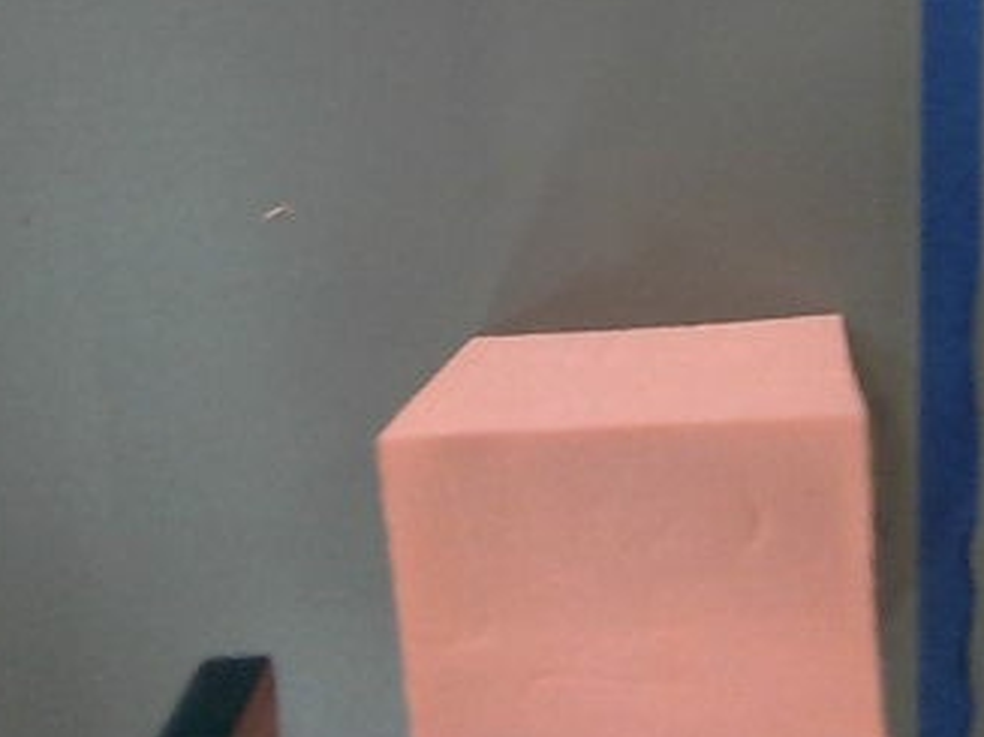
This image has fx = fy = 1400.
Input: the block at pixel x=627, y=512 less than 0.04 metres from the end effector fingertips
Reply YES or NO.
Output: YES
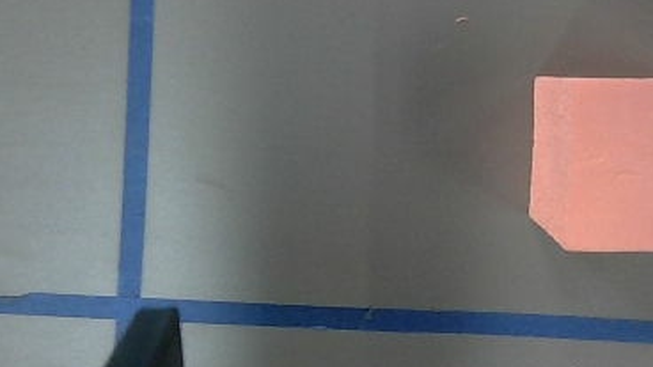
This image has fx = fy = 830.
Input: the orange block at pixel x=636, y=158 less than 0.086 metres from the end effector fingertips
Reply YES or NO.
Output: NO
